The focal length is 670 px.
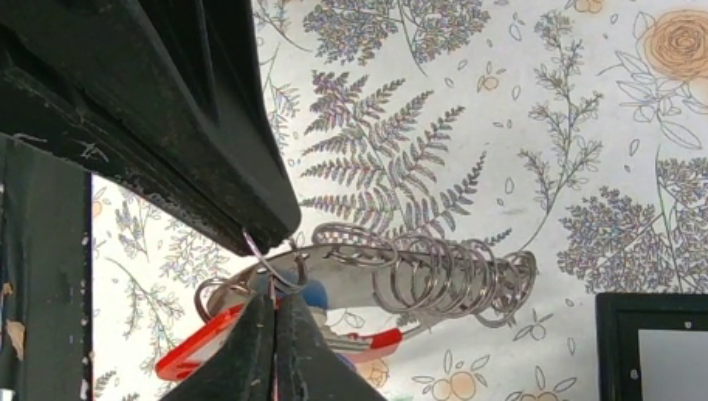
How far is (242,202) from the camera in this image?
13.9 cm

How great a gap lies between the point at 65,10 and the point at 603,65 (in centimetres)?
30.8

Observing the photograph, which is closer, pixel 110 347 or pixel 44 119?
pixel 44 119

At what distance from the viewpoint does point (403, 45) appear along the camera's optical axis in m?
0.382

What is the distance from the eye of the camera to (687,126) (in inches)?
13.01

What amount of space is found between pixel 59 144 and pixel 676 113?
0.983ft

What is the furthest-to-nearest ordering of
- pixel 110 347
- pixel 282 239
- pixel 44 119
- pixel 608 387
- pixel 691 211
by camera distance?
pixel 110 347, pixel 691 211, pixel 608 387, pixel 282 239, pixel 44 119

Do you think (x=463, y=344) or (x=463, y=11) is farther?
(x=463, y=11)

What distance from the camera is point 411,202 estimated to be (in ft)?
1.141

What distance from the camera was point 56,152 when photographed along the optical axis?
118 millimetres

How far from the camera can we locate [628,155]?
331mm

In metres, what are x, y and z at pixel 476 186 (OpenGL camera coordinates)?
(0.060, 0.007, -0.343)

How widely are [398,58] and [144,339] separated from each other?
209 mm

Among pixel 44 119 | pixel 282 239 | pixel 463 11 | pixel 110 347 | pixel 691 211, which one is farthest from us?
pixel 463 11

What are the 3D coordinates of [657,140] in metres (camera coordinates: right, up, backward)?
(0.141, 0.028, -0.331)

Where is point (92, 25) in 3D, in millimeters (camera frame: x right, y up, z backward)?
(-39, 26, -97)

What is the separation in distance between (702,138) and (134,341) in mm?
301

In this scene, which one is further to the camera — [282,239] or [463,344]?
[463,344]

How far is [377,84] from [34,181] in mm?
224

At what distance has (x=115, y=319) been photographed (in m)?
0.362

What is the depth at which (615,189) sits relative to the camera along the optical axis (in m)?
0.327

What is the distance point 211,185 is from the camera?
0.435 ft

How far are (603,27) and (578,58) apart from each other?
0.021 metres
